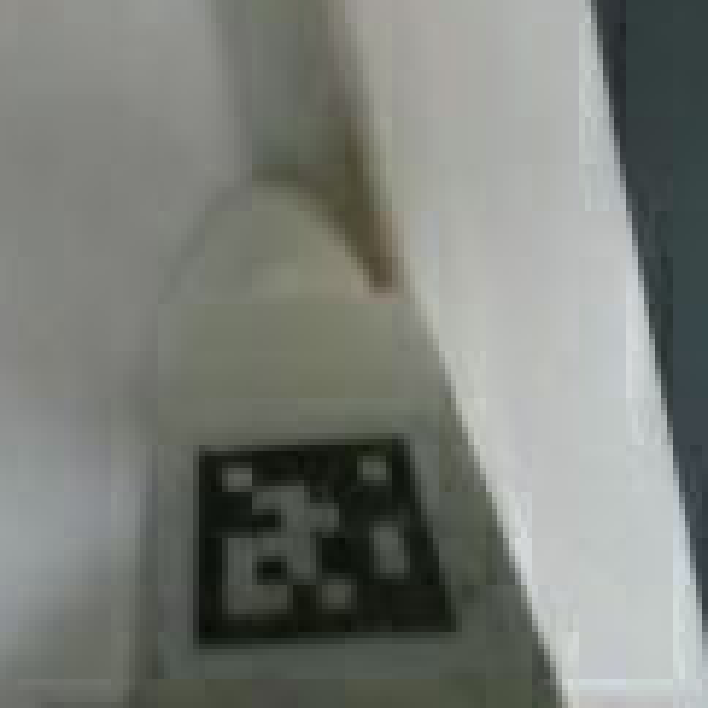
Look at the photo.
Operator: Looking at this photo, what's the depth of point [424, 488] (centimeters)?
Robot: About 8.1 cm
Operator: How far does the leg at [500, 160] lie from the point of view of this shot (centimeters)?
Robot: About 11.4 cm
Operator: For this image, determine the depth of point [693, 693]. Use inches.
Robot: About 5.2 in
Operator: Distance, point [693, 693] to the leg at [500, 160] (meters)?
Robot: About 0.052 m
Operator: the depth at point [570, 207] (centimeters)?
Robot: About 11.6 cm
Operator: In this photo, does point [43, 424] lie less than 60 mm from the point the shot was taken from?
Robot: No
